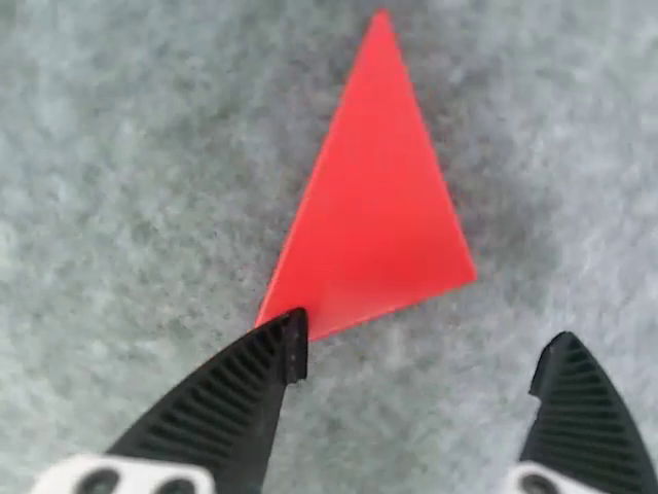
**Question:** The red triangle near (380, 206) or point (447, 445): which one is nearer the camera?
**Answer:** red triangle near (380, 206)

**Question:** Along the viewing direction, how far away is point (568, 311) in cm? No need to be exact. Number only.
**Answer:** 13

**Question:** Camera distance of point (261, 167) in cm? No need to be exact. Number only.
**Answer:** 12

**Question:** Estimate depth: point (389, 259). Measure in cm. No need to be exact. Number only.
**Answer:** 12

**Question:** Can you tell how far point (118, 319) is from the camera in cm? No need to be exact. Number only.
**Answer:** 13

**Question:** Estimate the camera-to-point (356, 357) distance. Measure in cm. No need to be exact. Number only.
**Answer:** 13

